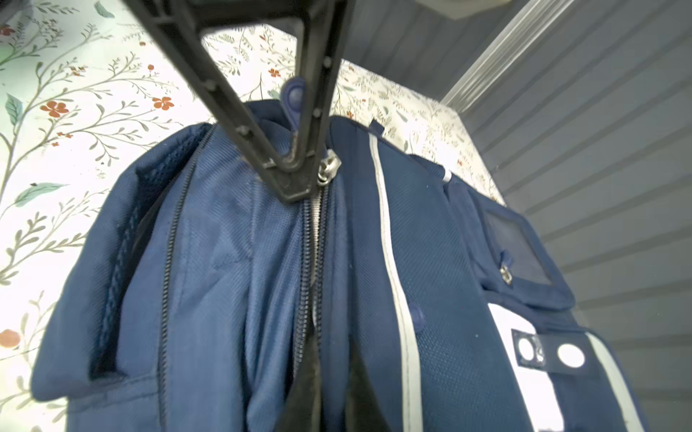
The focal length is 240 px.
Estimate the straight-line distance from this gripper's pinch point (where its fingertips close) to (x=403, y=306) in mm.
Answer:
50

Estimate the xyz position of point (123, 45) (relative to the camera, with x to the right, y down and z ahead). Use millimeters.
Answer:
(-227, -166, 262)

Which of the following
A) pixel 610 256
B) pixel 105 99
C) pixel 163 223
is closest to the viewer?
pixel 163 223

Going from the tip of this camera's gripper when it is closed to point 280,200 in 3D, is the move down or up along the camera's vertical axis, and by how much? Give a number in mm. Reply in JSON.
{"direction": "up", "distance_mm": 54}

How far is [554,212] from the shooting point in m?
0.449

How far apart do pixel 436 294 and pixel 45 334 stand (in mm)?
192

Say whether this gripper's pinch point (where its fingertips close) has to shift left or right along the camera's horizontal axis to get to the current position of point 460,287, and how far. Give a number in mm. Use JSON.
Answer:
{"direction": "right", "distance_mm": 91}

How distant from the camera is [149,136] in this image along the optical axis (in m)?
0.225

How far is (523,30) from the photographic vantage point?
1.686 ft

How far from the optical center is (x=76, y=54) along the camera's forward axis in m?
0.233

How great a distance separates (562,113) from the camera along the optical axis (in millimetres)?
456

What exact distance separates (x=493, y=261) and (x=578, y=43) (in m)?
0.472

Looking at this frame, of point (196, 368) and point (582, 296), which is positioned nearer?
point (196, 368)

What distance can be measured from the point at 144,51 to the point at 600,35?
0.699 metres

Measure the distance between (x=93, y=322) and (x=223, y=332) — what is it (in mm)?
60

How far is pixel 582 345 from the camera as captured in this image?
220 millimetres

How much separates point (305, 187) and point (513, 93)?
64.4cm

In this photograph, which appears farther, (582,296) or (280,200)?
(582,296)

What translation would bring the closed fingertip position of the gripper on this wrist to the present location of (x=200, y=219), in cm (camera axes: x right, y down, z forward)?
(-5.7, -4.6, 1.1)

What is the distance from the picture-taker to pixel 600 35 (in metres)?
0.421

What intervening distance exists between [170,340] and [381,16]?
1.895ft

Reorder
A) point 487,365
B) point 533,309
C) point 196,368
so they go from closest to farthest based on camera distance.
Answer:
point 196,368 → point 487,365 → point 533,309

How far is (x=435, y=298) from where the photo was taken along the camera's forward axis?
157 millimetres

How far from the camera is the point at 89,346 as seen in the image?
96 millimetres

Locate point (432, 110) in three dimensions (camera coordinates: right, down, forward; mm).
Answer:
(221, -210, 549)

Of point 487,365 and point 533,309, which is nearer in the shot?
point 487,365

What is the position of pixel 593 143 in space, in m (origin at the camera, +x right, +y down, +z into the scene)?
(0.441, -0.106, 0.413)
